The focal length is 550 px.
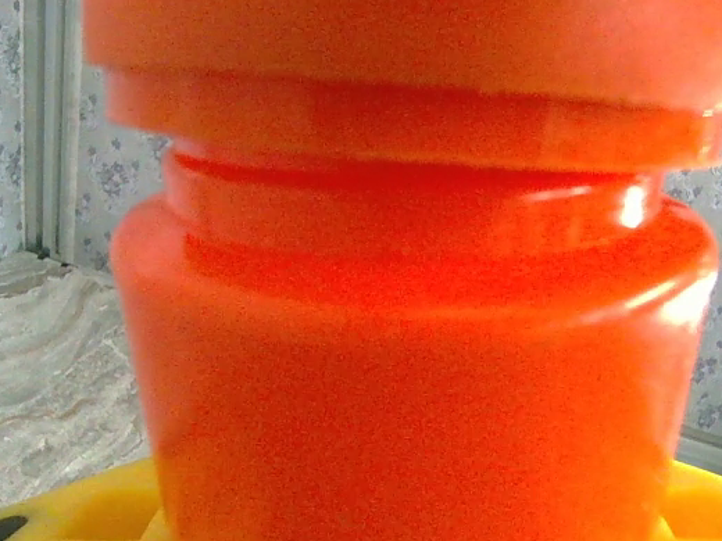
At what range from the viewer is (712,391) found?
724 mm

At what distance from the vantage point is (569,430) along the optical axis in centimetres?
5.0

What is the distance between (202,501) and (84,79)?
68.6cm

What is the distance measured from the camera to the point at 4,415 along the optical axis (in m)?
0.491

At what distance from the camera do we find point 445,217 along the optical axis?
4.9 cm

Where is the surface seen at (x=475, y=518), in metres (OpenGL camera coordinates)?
(0.011, -0.024, -0.053)

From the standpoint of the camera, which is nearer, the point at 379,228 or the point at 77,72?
the point at 379,228

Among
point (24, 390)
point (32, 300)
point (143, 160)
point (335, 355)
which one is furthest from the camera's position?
point (143, 160)

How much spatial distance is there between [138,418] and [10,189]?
328 millimetres

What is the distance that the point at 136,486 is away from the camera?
77 millimetres

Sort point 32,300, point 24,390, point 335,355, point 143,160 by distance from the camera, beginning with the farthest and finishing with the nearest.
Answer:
point 143,160, point 32,300, point 24,390, point 335,355

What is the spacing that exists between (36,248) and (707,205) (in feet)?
2.705

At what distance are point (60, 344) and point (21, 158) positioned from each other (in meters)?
0.236

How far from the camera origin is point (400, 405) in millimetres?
48

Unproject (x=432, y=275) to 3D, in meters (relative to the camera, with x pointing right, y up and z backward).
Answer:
(0.007, 0.000, -0.049)

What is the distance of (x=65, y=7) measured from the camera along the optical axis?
1.912 feet

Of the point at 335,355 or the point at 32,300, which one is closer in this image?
the point at 335,355

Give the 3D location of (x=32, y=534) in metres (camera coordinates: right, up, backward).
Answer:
(-0.038, -0.031, -0.066)

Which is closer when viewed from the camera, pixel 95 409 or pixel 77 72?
pixel 95 409

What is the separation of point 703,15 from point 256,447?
0.185ft

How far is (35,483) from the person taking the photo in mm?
450

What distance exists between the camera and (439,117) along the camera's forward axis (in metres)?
0.045

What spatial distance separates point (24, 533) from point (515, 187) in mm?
68
